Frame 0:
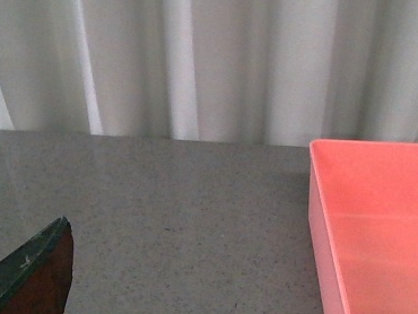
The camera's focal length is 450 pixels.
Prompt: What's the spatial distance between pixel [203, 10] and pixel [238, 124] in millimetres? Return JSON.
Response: {"value_mm": 200}

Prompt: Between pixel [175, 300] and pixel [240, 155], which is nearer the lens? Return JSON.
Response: {"value": "pixel [175, 300]"}

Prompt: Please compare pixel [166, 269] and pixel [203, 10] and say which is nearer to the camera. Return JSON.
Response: {"value": "pixel [166, 269]"}

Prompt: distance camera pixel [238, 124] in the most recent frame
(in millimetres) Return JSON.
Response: {"value_mm": 729}

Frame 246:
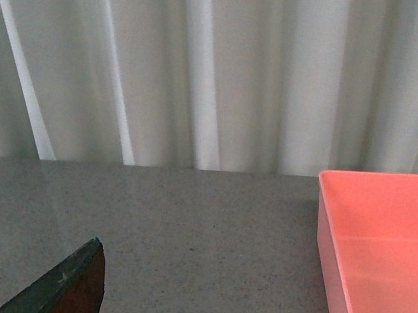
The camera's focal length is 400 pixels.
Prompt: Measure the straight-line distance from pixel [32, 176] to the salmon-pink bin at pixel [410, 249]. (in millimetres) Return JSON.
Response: {"value_mm": 624}

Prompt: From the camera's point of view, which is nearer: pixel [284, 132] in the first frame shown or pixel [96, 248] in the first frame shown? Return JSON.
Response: {"value": "pixel [96, 248] in the first frame shown"}

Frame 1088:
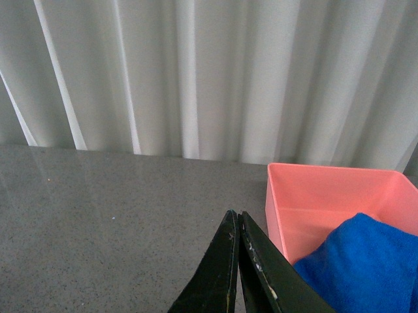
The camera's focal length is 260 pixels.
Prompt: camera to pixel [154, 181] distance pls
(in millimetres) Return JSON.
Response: {"value_mm": 600}

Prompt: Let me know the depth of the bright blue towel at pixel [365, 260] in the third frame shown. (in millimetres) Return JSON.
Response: {"value_mm": 326}

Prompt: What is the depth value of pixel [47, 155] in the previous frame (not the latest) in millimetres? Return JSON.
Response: {"value_mm": 769}

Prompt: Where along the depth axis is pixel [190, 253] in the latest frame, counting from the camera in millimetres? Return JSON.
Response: {"value_mm": 429}

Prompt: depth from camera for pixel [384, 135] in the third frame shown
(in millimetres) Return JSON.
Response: {"value_mm": 617}

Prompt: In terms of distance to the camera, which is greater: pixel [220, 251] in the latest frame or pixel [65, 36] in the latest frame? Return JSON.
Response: {"value": "pixel [65, 36] in the latest frame"}

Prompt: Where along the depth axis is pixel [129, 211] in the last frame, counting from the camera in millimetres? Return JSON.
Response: {"value_mm": 514}

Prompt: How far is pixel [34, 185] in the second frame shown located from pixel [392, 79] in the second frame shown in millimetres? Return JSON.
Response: {"value_mm": 619}

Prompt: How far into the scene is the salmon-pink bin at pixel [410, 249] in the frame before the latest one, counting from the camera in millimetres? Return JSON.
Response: {"value_mm": 512}

